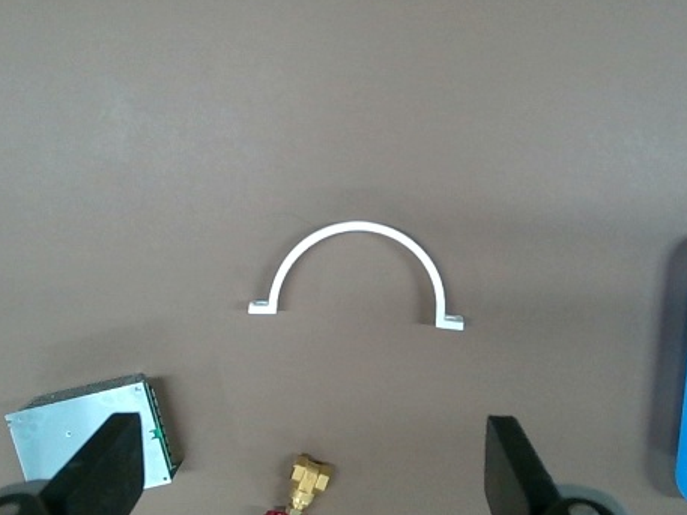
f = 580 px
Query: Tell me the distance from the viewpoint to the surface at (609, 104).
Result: 53.4 centimeters
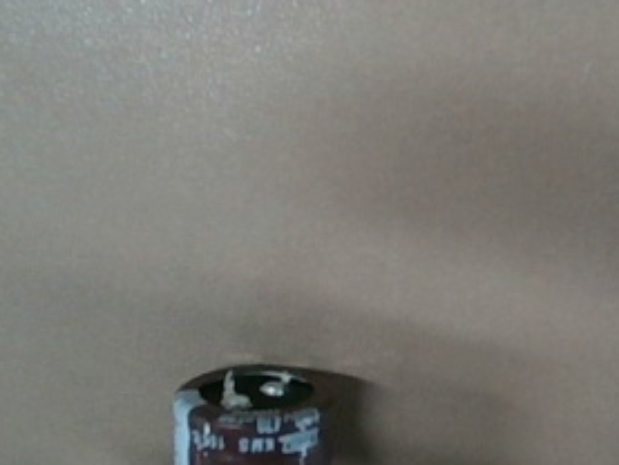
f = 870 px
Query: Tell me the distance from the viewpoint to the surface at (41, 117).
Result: 18.3 centimeters
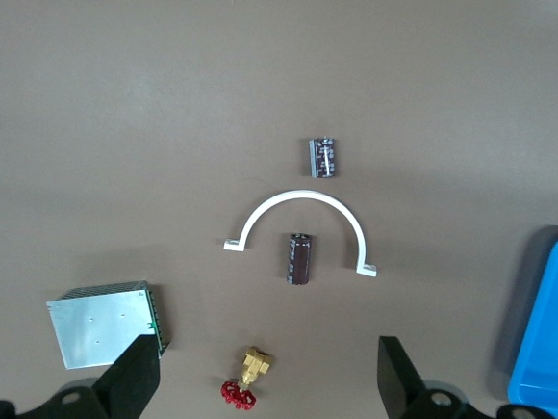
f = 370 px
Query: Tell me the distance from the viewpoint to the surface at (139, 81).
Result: 46.5 centimeters
